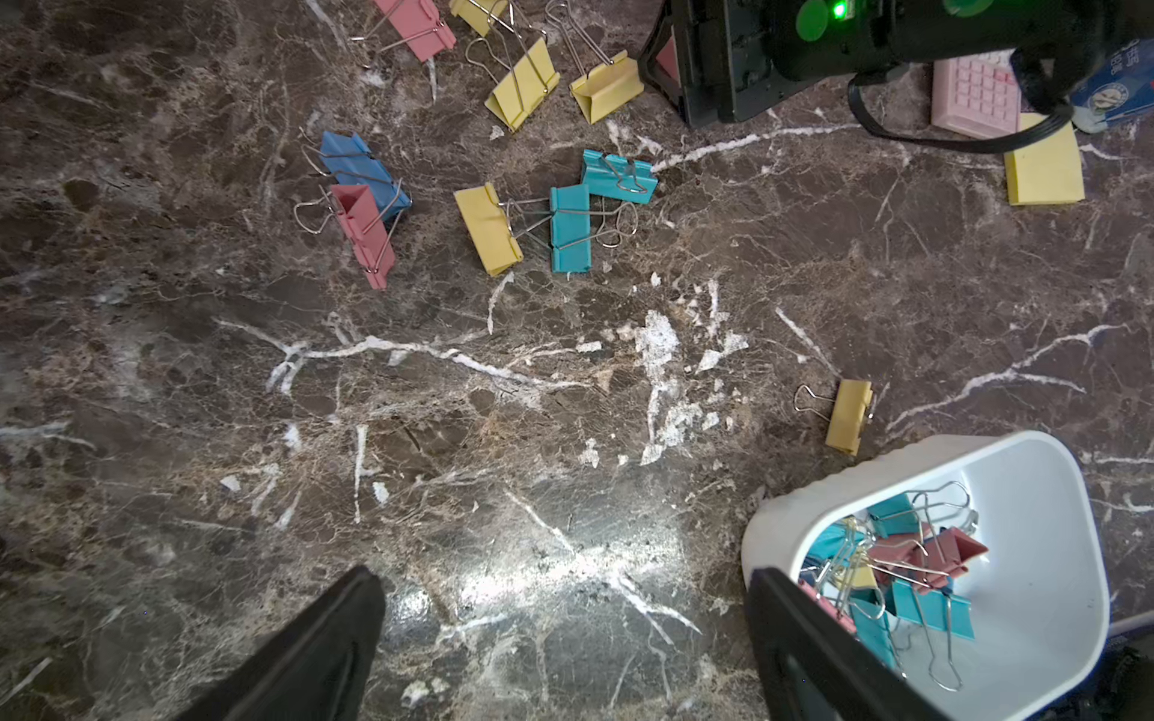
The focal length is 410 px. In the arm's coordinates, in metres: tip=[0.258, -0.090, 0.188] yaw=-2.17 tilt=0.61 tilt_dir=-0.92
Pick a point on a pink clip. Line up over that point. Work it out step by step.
Pink clip: pixel (358, 216)
Where the gripper would land: (507, 470)
Offset right in the picture ≈ -0.083 m
Offset up in the picture ≈ 0.134 m
Picture right, in the arm's axes = (cos(yaw), sin(yaw)) = (cos(-2.17), sin(-2.17)) = (-0.564, -0.826)
Picture up, in the arm's axes = (-sin(yaw), cos(yaw)) = (0.826, -0.564)
Move = offset right * picture right + offset up * picture up = -0.083 * (-0.564, -0.826) + 0.134 * (0.826, -0.564) = (0.157, -0.007) m
Target = tip + move = (0.258, -0.090) + (0.157, -0.007) = (0.415, -0.097) m
Distance to move = sqrt(0.157^2 + (-0.007)^2) = 0.157 m
Already lined up (within 0.02 m)? 0.157 >= 0.02, so no
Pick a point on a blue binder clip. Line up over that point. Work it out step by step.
Blue binder clip: pixel (619, 178)
Where the gripper would land: (507, 470)
Offset right in the picture ≈ 0.073 m
Offset up in the picture ≈ 0.184 m
Picture right, in the arm's axes = (cos(yaw), sin(yaw)) = (cos(-2.17), sin(-2.17)) = (-0.564, -0.826)
Picture up, in the arm's axes = (-sin(yaw), cos(yaw)) = (0.826, -0.564)
Move = offset right * picture right + offset up * picture up = 0.073 * (-0.564, -0.826) + 0.184 * (0.826, -0.564) = (0.111, -0.164) m
Target = tip + move = (0.258, -0.090) + (0.111, -0.164) = (0.369, -0.254) m
Distance to move = sqrt(0.111^2 + (-0.164)^2) = 0.198 m
Already lined up (within 0.02 m)? 0.198 >= 0.02, so no
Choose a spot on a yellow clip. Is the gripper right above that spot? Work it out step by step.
Yellow clip: pixel (487, 221)
Where the gripper would land: (507, 470)
Offset right in the picture ≈ -0.015 m
Offset up in the picture ≈ 0.148 m
Picture right, in the arm's axes = (cos(yaw), sin(yaw)) = (cos(-2.17), sin(-2.17)) = (-0.564, -0.826)
Picture up, in the arm's axes = (-sin(yaw), cos(yaw)) = (0.826, -0.564)
Move = offset right * picture right + offset up * picture up = -0.015 * (-0.564, -0.826) + 0.148 * (0.826, -0.564) = (0.131, -0.071) m
Target = tip + move = (0.258, -0.090) + (0.131, -0.071) = (0.389, -0.161) m
Distance to move = sqrt(0.131^2 + (-0.071)^2) = 0.149 m
Lined up (within 0.02 m)? 0.149 >= 0.02, so no
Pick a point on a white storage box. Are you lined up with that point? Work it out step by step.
White storage box: pixel (1035, 587)
Where the gripper would land: (507, 470)
Offset right in the picture ≈ 0.401 m
Offset up in the picture ≈ -0.092 m
Picture right, in the arm's axes = (cos(yaw), sin(yaw)) = (cos(-2.17), sin(-2.17)) = (-0.564, -0.826)
Picture up, in the arm's axes = (-sin(yaw), cos(yaw)) = (0.826, -0.564)
Move = offset right * picture right + offset up * picture up = 0.401 * (-0.564, -0.826) + (-0.092) * (0.826, -0.564) = (-0.302, -0.279) m
Target = tip + move = (0.258, -0.090) + (-0.302, -0.279) = (-0.044, -0.369) m
Distance to move = sqrt((-0.302)^2 + (-0.279)^2) = 0.411 m
Lined up (within 0.02 m)? 0.411 >= 0.02, so no
